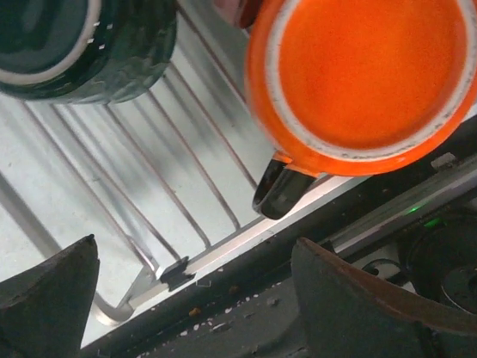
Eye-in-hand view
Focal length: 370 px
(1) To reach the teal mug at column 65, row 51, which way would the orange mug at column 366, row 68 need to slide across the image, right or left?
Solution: Left
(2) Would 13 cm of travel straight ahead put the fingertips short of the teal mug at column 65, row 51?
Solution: Nope
